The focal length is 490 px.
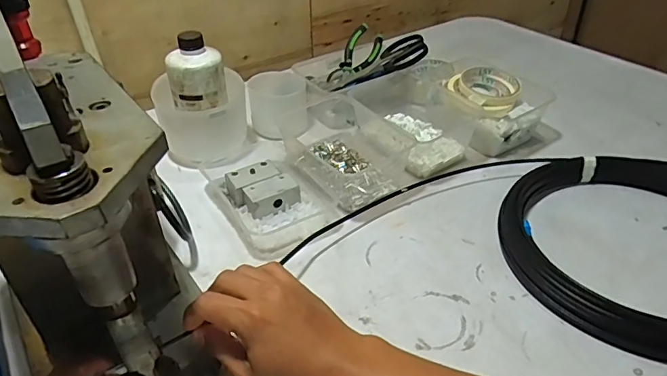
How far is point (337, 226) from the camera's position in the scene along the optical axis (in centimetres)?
58.3

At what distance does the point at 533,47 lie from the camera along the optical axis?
3.307 ft

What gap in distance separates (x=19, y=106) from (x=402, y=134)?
1.480 ft

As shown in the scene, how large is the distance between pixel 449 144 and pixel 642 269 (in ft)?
0.903

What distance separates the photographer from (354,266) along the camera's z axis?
1.736 ft

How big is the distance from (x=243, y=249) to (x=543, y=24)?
135.9 cm

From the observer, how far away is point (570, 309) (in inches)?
17.77

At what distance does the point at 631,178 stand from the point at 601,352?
27.4 centimetres

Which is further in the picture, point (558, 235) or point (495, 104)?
point (495, 104)

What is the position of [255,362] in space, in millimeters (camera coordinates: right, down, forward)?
(-57, 127, 356)

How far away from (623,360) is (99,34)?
2.785 feet

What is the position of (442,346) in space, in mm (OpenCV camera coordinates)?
(99, 144, 445)

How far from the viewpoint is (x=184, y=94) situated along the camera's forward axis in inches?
24.41

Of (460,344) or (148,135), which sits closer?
(148,135)

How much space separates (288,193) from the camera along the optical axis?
59.0 cm

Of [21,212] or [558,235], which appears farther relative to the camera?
[558,235]

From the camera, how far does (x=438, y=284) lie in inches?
19.91

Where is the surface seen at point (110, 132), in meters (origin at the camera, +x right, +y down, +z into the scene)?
(-0.148, -0.037, 0.325)

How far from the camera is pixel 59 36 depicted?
77.1 cm

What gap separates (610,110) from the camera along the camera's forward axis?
0.761 m

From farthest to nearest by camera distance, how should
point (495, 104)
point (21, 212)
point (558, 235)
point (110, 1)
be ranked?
point (110, 1)
point (495, 104)
point (558, 235)
point (21, 212)

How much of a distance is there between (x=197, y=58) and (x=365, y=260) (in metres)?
0.327

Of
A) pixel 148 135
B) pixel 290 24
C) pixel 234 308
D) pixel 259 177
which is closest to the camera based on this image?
pixel 148 135
